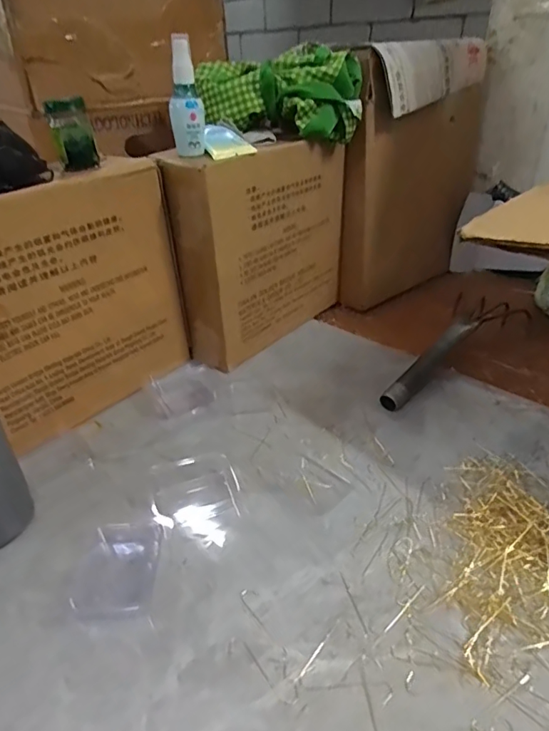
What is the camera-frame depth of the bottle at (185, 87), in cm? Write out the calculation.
Opposite edges: (180, 33), (189, 157)
True span across the line of sight ≈ 14.0 cm
Span in pixels = √((189 - 180)² + (157 - 33)²) = 124 px
Focal length ≈ 490 px
Depth = focal length × true span / span in pixels = 490 × 14.0 / 124 = 55.3 cm
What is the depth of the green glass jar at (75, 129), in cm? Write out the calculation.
Opposite edges: (61, 99), (84, 170)
True span across the line of sight ≈ 7.9 cm
Span in pixels = √((84 - 61)² + (170 - 99)²) = 75 px
Depth = focal length × true span / span in pixels = 490 × 7.9 / 75 = 51.6 cm
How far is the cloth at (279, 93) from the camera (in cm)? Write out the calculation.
Opposite edges: (197, 91), (361, 91)
True span across the line of sight ≈ 21.7 cm
Span in pixels = 361 - 197 = 164 px
Depth = focal length × true span / span in pixels = 490 × 21.7 / 164 = 64.8 cm
